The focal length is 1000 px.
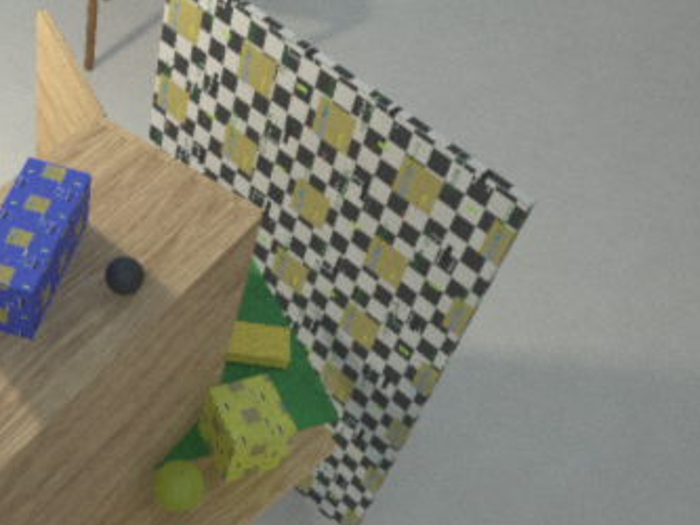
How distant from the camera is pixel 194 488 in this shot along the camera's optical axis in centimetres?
129.8

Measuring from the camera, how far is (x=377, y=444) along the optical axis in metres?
1.896

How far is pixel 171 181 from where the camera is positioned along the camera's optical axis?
1.202 meters

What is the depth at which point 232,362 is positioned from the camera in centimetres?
152.3

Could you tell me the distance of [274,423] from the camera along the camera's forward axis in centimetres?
135.2

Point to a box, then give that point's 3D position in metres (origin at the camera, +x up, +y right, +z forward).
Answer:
(246, 427), at (-0.224, -0.140, 1.335)

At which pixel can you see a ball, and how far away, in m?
(125, 276), 1.032 m

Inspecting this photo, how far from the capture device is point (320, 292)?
1.797 metres

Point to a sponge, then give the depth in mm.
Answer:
(259, 347), 1524 mm
